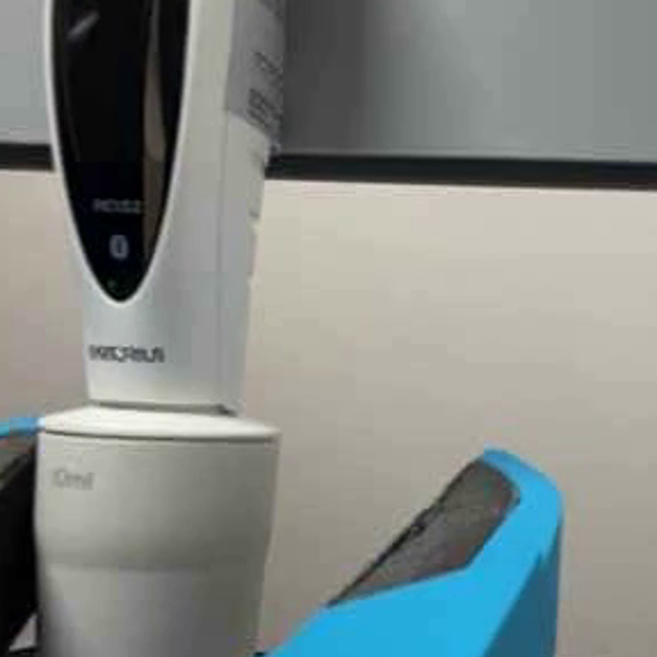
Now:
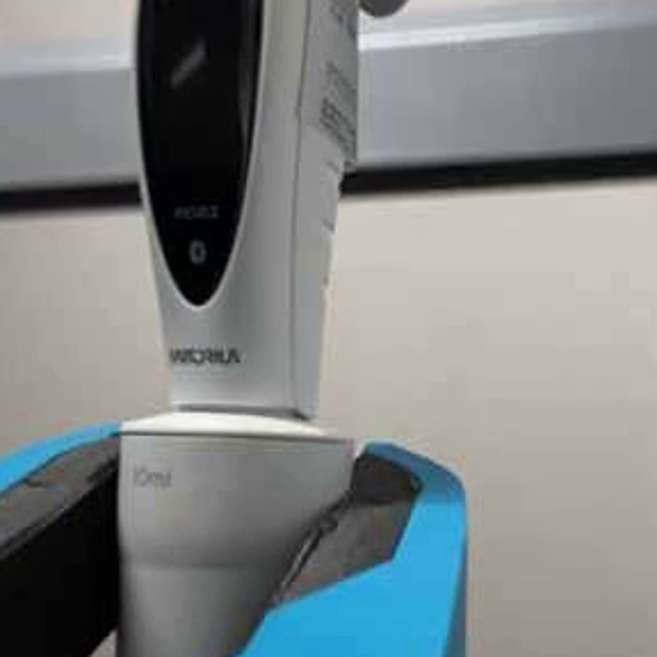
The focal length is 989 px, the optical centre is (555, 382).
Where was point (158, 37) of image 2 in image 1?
moved
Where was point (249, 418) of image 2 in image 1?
moved
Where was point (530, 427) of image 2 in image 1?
[554, 306]
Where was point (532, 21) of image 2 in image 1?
out of view
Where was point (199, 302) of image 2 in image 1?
moved
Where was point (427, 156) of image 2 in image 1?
[374, 140]
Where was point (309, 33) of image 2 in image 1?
moved
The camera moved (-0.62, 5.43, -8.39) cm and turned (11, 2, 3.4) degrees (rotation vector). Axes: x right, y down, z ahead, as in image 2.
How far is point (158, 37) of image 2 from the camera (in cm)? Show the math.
In image 1: it moved, so can't triangulate
Depth: about 11.7 cm
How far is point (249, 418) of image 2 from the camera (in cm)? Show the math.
In image 1: it moved, so can't triangulate
Depth: about 11.9 cm
